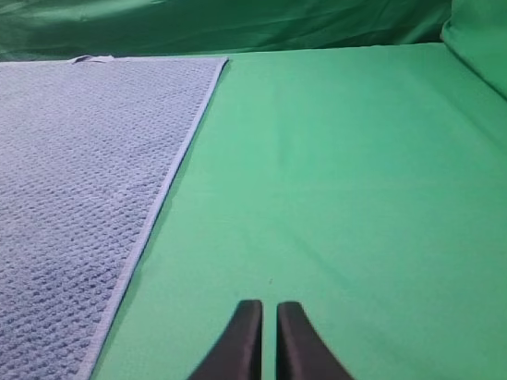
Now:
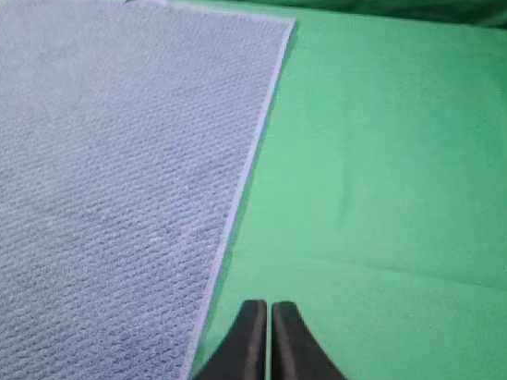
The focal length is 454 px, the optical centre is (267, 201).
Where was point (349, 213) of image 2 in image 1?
[289, 159]
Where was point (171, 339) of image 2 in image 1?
[102, 266]
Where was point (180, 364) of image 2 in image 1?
[112, 286]
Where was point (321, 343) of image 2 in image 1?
[270, 251]
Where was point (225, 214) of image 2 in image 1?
[164, 173]
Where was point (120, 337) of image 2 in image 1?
[44, 271]
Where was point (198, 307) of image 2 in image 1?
[134, 240]
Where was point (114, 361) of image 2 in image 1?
[35, 292]
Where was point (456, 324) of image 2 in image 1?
[408, 218]
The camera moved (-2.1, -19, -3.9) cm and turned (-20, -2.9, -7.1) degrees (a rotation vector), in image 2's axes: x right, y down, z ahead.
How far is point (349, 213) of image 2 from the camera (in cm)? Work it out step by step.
Same point in image 1: (289, 159)
Lens distortion: small
Corrected for the turn = (289, 159) rotated by (20, 2.9, 7.1) degrees = (332, -9)
Parallax in y = -9 − 213 = -222 px
Pixels from centre = -9 − 201 = -210 px
Depth = (focal length × move down − pixels from centre × move ahead) ÷ parallax = (454 × (-19) − (-210) × (-3.9)) ÷ (-222) = (-8626 − 819) ÷ (-222) = -9445 ÷ (-222) = 42.5 cm
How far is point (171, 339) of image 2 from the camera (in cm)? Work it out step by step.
Same point in image 1: (102, 266)
Lens distortion: small
Corrected for the turn = (102, 266) rotated by (20, 2.9, 7.1) degrees = (128, 87)
Parallax in y = 87 − 339 = -252 px
Pixels from centre = 87 − 201 = -114 px
Depth = (focal length × move down − pixels from centre × move ahead) ÷ parallax = (454 × (-19) − (-114) × (-3.9)) ÷ (-252) = (-8626 − 444.6) ÷ (-252) = -9070.6 ÷ (-252) = 36.0 cm
